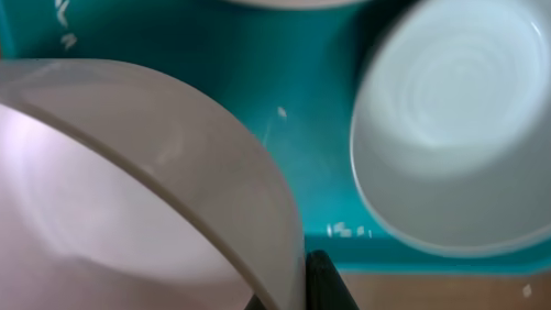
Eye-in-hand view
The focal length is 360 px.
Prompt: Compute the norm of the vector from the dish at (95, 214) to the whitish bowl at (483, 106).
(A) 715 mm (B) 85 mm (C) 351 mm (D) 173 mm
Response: (D)

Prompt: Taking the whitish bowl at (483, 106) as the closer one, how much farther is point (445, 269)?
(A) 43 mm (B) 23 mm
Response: (A)

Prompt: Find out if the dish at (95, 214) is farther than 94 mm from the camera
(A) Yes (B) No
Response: (A)

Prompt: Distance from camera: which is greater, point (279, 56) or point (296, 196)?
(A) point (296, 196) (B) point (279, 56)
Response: (A)

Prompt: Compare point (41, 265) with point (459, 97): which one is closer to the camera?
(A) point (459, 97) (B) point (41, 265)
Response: (B)

